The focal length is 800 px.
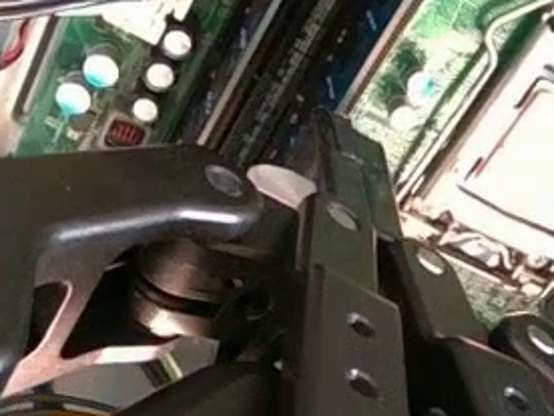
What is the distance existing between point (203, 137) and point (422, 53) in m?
0.06

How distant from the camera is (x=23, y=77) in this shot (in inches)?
7.75

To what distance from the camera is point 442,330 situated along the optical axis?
11.2 centimetres

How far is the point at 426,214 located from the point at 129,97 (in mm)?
80

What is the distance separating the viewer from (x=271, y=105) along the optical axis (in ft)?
0.60

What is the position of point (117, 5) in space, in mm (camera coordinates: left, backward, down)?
(30, -148, -38)

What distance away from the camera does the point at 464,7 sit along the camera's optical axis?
0.595ft

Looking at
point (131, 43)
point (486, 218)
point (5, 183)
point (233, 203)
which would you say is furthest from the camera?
point (486, 218)

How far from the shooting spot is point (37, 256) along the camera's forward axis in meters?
0.09

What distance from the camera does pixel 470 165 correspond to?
198mm

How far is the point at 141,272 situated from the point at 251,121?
0.257 feet

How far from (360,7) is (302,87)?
0.077ft

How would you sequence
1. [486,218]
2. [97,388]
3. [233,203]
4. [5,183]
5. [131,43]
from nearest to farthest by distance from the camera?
1. [5,183]
2. [233,203]
3. [131,43]
4. [486,218]
5. [97,388]

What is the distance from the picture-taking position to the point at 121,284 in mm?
115

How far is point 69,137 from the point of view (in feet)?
0.65

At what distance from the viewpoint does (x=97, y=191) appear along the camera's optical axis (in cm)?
10.0

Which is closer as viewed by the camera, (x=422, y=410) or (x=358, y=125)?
(x=422, y=410)

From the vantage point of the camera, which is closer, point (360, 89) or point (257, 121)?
point (360, 89)

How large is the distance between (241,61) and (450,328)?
0.08 m

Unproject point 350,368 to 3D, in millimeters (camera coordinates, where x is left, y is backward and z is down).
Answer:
(-8, -87, 18)

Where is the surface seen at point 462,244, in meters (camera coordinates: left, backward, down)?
(-0.049, -0.211, 0.010)

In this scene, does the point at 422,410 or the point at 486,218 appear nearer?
the point at 422,410

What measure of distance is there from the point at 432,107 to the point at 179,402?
12.8 centimetres
